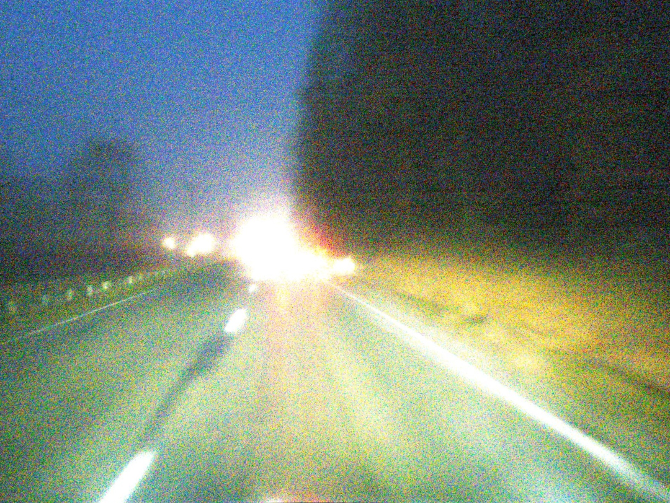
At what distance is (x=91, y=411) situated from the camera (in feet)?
22.3

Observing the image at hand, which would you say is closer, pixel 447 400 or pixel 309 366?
pixel 447 400

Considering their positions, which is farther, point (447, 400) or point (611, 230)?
point (611, 230)

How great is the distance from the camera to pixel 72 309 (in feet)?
53.5

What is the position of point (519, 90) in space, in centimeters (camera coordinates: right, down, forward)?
(530, -442, 1962)

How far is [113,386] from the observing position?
26.2ft

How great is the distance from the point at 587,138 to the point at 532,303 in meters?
4.89

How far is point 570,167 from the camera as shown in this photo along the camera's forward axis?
1665 cm

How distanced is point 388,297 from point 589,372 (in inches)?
542

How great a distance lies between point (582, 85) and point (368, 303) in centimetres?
808

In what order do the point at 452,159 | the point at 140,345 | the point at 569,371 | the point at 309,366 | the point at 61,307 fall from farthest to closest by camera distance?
the point at 452,159
the point at 61,307
the point at 140,345
the point at 309,366
the point at 569,371

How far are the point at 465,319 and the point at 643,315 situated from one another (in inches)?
181

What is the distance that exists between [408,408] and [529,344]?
12.4 feet

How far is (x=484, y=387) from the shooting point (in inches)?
329

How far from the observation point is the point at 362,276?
34845mm

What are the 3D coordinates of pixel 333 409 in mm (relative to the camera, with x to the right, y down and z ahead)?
(-15, 1552, 6991)

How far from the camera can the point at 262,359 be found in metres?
9.86

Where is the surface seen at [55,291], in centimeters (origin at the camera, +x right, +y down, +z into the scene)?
(-661, 91, 1583)

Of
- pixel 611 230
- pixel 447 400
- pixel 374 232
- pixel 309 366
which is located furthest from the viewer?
pixel 374 232

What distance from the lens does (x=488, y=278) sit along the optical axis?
60.0 ft

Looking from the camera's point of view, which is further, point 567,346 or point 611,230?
point 611,230

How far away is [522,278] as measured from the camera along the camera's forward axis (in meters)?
16.1

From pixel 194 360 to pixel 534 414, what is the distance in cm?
502
